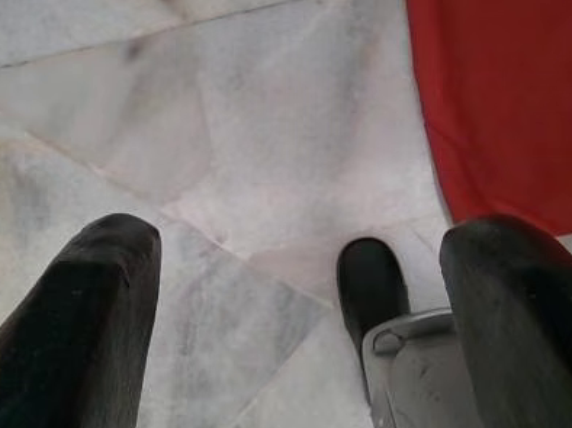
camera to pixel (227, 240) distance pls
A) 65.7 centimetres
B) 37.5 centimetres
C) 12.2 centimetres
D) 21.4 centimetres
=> A
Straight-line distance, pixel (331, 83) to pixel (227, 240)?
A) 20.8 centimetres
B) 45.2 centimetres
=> A
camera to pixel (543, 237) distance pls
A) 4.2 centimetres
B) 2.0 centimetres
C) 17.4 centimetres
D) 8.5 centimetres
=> D
